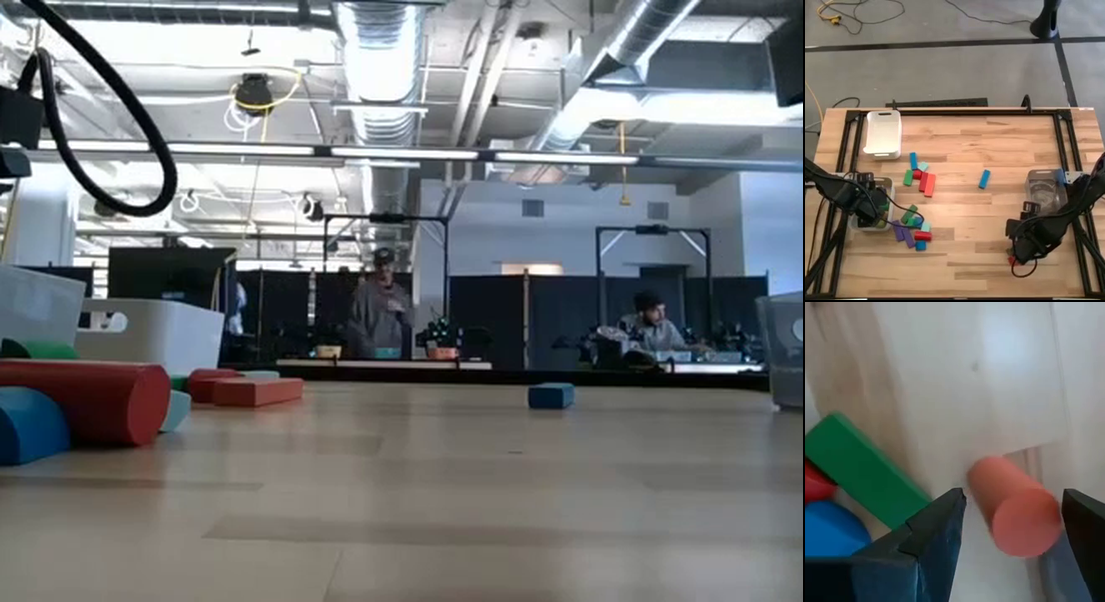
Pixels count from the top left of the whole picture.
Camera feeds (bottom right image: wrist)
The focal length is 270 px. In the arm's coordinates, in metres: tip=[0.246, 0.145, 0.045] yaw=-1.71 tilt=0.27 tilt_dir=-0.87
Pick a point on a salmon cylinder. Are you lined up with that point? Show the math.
Salmon cylinder: pixel (1014, 505)
Going straight down, the gripper lands at: (1014, 499)
Error right in the picture ≈ -0.002 m
Error up in the picture ≈ 0.000 m
Picture right, in the arm's axes = (cos(yaw), sin(yaw)) = (cos(-1.71), sin(-1.71)) = (-0.139, -0.990)
Picture up, in the arm's axes = (-sin(yaw), cos(yaw)) = (0.990, -0.139)
Move = error right · picture right + error up · picture up = -0.002 · (-0.139, -0.990) + 0.000 · (0.990, -0.139) = (0.000, 0.002) m
Goal = tip + move = (0.246, 0.145) + (0.000, 0.002) = (0.246, 0.147) m
Distance to move = √(0.000² + 0.002²) = 0.002 m
Lined up (within 0.02 m)? 0.002 < 0.02, so yes
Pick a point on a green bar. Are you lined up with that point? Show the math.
Green bar: pixel (860, 473)
Going straight down, the gripper lands at: (1014, 499)
Error right in the picture ≈ -0.068 m
Error up in the picture ≈ 0.005 m
Picture right, in the arm's axes = (cos(yaw), sin(yaw)) = (cos(-1.71), sin(-1.71)) = (-0.139, -0.990)
Picture up, in the arm's axes = (-sin(yaw), cos(yaw)) = (0.990, -0.139)
Move = error right · picture right + error up · picture up = -0.068 · (-0.139, -0.990) + 0.005 · (0.990, -0.139) = (0.014, 0.067) m
Goal = tip + move = (0.246, 0.145) + (0.014, 0.067) = (0.260, 0.212) m
Distance to move = √(0.014² + 0.067²) = 0.068 m
Lined up (within 0.02 m)? 0.068 ≥ 0.02, so no
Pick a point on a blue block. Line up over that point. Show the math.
Blue block: pixel (810, 531)
Going straight down, the gripper lands at: (1014, 499)
Error right in the picture ≈ -0.089 m
Error up in the picture ≈ -0.020 m
Picture right, in the arm's axes = (cos(yaw), sin(yaw)) = (cos(-1.71), sin(-1.71)) = (-0.139, -0.990)
Picture up, in the arm's axes = (-sin(yaw), cos(yaw)) = (0.990, -0.139)
Move = error right · picture right + error up · picture up = -0.089 · (-0.139, -0.990) + (-0.020) · (0.990, -0.139) = (-0.007, 0.091) m
Goal = tip + move = (0.246, 0.145) + (-0.007, 0.091) = (0.239, 0.236) m
Distance to move = √((-0.007)² + 0.091²) = 0.091 m
Lined up already (within 0.02 m)? 0.091 ≥ 0.02, so no
